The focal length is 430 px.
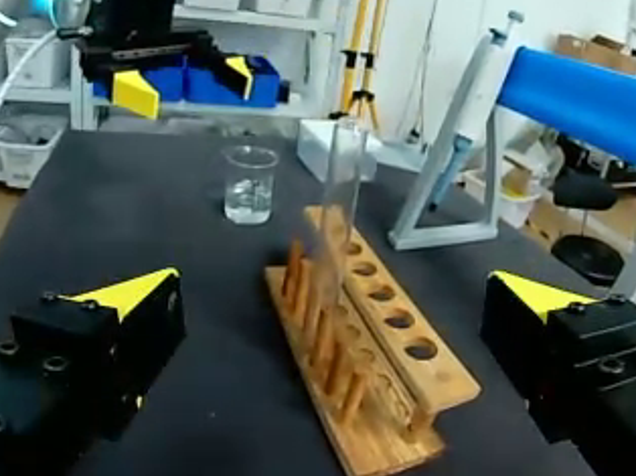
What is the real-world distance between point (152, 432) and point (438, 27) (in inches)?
112.22

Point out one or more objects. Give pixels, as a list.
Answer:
- beaker [250,185]
- rack [369,355]

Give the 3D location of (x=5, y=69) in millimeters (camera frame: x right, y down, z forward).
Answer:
(-1568, -700, 1575)

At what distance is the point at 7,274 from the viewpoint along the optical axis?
0.35 m

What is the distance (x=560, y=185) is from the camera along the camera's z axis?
56.11 inches

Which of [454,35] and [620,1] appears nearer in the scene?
[454,35]

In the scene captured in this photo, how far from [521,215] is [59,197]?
7.531ft

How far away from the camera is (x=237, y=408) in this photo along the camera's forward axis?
300 millimetres

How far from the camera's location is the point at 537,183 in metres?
2.46

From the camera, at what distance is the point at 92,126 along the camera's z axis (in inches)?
68.00

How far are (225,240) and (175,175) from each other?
196 mm

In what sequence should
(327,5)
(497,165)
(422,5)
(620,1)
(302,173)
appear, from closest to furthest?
(497,165) < (302,173) < (327,5) < (422,5) < (620,1)

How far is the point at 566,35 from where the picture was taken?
265.6cm

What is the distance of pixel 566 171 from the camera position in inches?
115.04

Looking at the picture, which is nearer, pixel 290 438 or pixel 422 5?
pixel 290 438

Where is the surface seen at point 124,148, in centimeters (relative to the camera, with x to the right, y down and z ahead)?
(-33.5, -13.8, 67.4)

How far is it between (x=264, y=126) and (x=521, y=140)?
2089 mm

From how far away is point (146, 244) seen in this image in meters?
0.46
